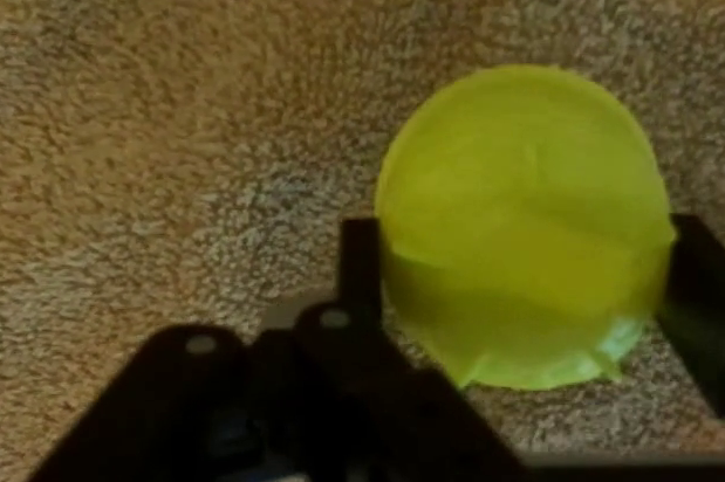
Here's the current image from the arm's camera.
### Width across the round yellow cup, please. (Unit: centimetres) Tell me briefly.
About 4.9 cm.

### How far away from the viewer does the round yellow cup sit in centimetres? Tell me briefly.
That's 14.3 cm.

